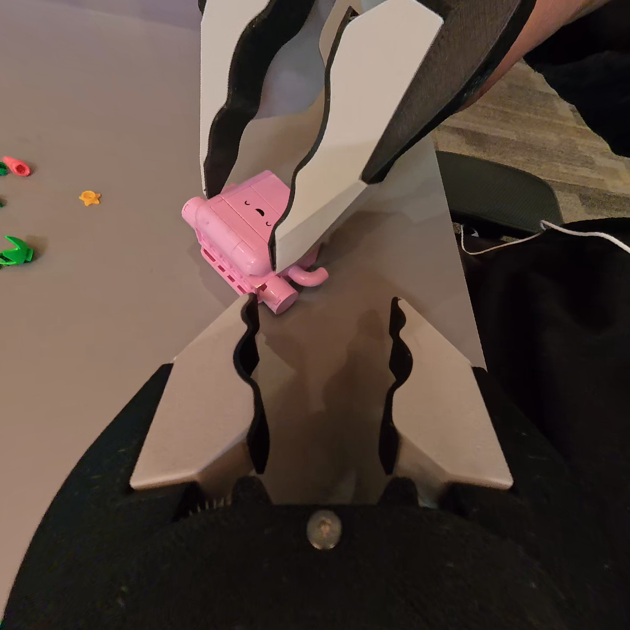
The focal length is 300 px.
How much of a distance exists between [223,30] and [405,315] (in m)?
0.118

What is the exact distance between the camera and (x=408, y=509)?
5.0 centimetres

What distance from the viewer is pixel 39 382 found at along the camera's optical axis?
13.8 centimetres

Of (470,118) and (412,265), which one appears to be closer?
(412,265)

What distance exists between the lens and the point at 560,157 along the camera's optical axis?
1590 millimetres

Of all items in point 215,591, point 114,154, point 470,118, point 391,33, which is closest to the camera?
point 215,591

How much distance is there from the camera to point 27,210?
17.0cm

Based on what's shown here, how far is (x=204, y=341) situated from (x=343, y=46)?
0.319ft

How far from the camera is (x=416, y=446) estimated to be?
0.214 ft

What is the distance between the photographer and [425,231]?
21.8 centimetres

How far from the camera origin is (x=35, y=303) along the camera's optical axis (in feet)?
0.497

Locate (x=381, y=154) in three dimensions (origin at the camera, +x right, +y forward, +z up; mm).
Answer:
(21, 91, 48)

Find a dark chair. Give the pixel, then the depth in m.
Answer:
[504, 192], 0.340 m

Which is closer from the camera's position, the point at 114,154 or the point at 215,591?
the point at 215,591

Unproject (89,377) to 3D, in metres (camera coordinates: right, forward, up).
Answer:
(-0.104, 0.142, -0.030)

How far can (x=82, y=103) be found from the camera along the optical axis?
20.6cm

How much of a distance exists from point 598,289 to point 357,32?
18.7cm

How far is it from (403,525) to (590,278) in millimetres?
206
